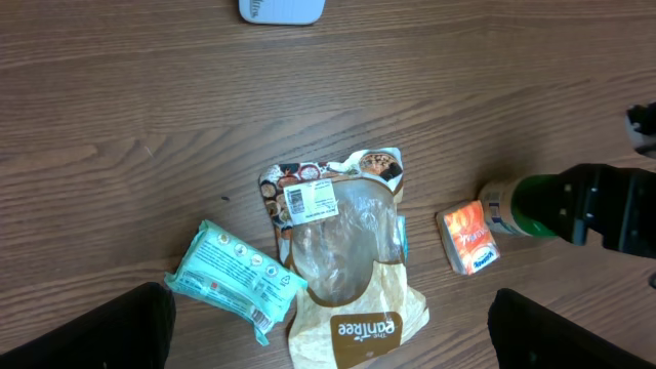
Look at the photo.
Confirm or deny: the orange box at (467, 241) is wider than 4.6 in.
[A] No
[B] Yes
[A] No
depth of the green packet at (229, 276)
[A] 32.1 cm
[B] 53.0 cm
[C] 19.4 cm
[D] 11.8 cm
[A] 32.1 cm
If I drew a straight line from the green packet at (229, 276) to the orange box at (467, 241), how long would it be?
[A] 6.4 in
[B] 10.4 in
[B] 10.4 in
